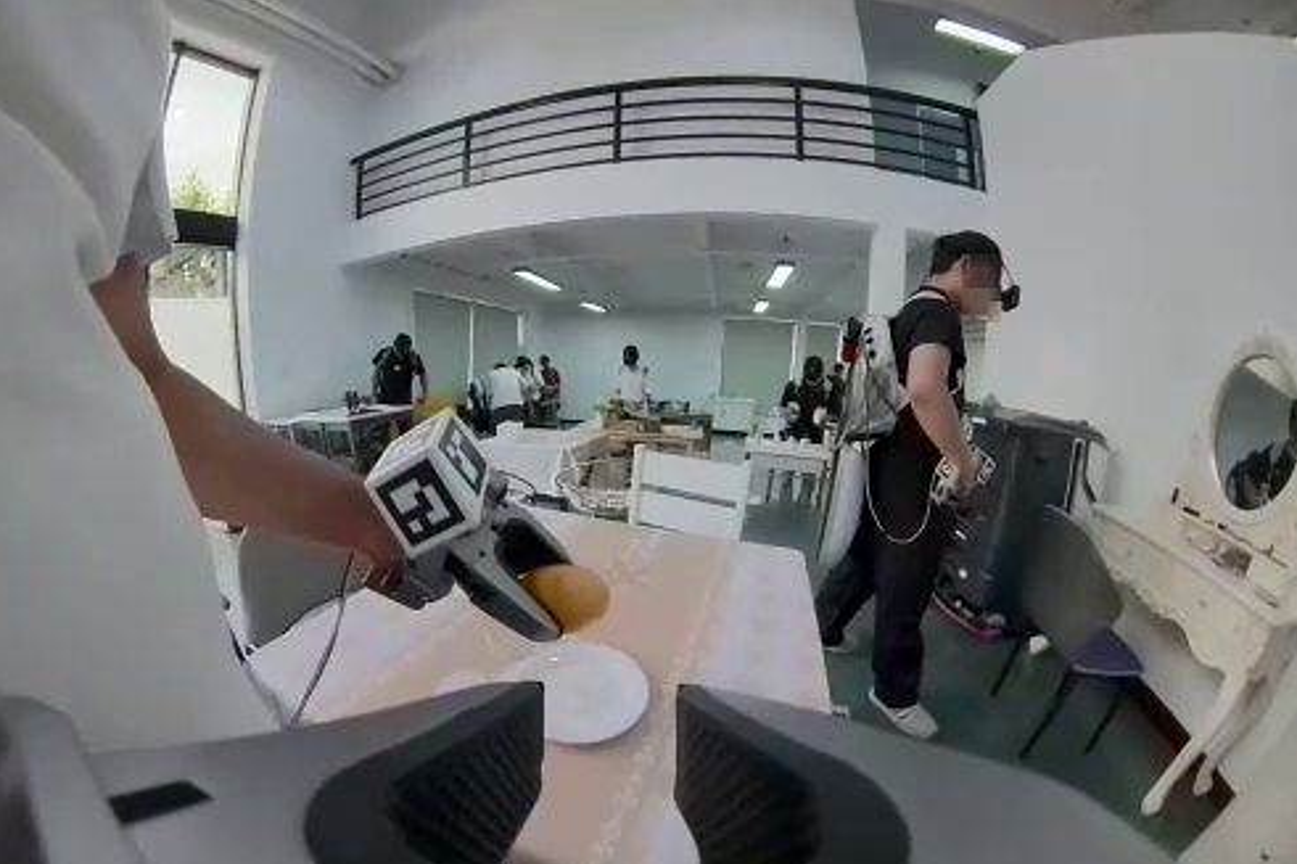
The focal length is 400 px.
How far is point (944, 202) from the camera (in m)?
2.158
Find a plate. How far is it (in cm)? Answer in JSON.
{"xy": [582, 696], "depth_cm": 41.3}
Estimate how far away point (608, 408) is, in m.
4.688
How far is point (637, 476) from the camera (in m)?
1.246
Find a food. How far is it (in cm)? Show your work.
Position in the image: (563, 595)
Edges: (549, 566), (595, 620)
Size in pixels = √((595 − 549)² + (620 − 566)²) = 71 px
True size ≈ 6.1 cm
Distance from the camera = focal length × true size / size in pixels = 400 × 6.1 / 71 = 34.4 cm
